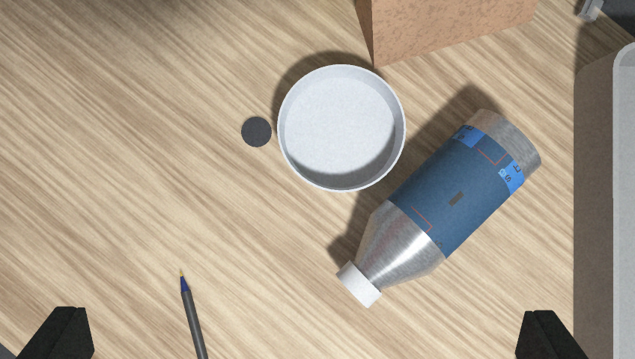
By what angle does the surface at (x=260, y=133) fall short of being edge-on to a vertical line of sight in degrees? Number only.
90
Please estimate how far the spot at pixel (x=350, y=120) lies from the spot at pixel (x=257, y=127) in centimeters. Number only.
6.5
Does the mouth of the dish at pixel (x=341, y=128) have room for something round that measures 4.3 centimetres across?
Yes
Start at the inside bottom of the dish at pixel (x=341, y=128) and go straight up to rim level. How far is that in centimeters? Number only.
2.2
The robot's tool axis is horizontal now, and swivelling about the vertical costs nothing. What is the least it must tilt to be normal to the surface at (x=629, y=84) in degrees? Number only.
90
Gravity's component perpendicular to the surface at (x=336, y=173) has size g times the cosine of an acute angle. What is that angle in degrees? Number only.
0
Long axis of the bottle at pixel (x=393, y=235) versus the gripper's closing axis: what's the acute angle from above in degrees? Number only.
45
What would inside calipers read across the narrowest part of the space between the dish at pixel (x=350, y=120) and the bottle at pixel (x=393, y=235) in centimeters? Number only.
1.1
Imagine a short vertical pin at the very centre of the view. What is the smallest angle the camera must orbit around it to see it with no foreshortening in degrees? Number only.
88
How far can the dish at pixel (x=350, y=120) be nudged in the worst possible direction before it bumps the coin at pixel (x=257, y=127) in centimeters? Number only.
0.8
